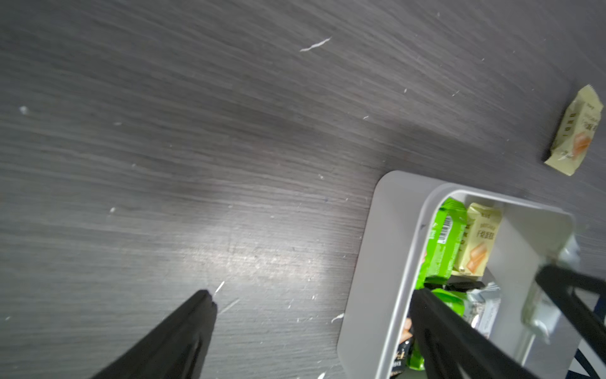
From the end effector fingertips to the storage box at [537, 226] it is 25.6 centimetres.
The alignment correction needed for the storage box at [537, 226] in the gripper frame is 23.0 centimetres right and 4.1 centimetres down.
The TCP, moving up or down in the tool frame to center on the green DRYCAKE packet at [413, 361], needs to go 13.9 centimetres down.
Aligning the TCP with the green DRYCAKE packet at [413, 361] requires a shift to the right.
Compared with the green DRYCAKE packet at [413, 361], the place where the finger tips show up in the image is higher.
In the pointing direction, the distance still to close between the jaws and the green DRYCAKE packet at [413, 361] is 4.4 centimetres.
